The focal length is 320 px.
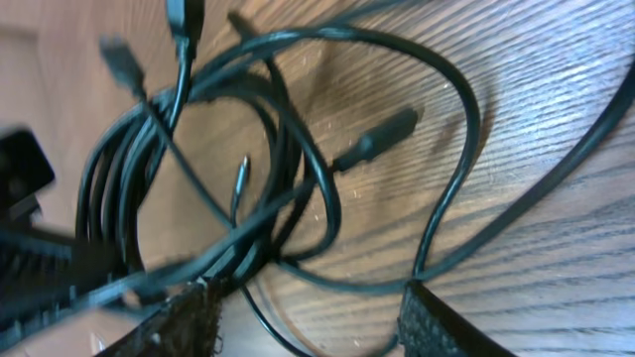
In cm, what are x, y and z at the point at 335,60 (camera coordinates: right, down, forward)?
(1.2, -6.7, 18.5)

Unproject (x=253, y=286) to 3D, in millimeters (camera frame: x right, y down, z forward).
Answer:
(-52, 92, 270)

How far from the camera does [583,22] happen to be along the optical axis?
0.370 ft

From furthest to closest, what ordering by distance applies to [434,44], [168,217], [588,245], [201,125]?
[168,217] > [201,125] > [434,44] > [588,245]

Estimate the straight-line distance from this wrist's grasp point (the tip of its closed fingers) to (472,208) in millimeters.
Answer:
90

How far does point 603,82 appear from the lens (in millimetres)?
112

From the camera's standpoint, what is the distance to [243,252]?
0.467 ft

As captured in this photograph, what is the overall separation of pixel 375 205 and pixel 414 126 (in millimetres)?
49

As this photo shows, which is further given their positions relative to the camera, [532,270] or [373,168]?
[373,168]

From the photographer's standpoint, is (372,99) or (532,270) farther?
(372,99)

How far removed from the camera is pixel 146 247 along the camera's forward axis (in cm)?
42.7

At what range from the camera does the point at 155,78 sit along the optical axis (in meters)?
0.343

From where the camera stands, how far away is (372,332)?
0.632 ft

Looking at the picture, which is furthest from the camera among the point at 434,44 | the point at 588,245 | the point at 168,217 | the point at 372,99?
the point at 168,217

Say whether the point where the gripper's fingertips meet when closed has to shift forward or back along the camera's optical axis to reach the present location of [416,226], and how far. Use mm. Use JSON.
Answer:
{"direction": "forward", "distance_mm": 71}

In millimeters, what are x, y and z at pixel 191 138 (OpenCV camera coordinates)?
(-118, -37, 308)

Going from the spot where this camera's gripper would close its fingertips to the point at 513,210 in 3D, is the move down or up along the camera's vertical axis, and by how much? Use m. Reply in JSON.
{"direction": "up", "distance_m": 0.021}

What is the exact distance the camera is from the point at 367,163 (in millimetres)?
181

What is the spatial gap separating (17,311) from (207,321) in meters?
0.085

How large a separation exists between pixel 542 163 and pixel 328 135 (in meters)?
0.109

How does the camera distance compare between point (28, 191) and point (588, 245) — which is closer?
point (588, 245)

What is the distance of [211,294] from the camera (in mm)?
83

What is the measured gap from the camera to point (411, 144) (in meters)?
0.161

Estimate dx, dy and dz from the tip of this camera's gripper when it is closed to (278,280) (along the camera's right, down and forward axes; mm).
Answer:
(-28, 44, 152)

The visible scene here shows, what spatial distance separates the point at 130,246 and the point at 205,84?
85mm

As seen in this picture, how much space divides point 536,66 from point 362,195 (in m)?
0.100

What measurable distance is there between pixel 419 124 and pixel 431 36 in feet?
0.133
